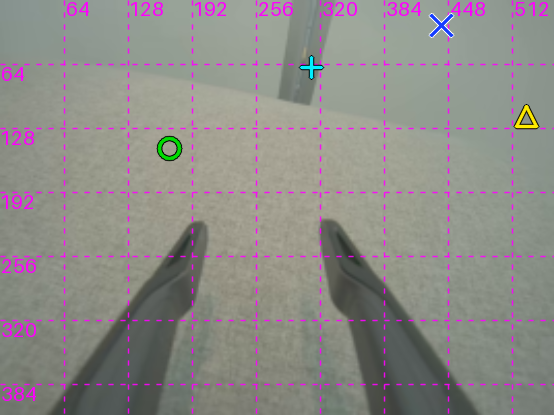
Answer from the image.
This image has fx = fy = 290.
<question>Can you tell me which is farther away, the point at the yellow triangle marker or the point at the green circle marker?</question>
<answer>point at the yellow triangle marker</answer>
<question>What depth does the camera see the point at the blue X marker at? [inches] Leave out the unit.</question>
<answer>19.8</answer>
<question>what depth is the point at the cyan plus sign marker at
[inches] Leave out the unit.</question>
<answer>22.9</answer>
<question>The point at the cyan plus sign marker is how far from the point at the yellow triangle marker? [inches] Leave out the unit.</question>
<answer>17.0</answer>
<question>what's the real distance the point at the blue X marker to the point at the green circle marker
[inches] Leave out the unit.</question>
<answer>21.5</answer>
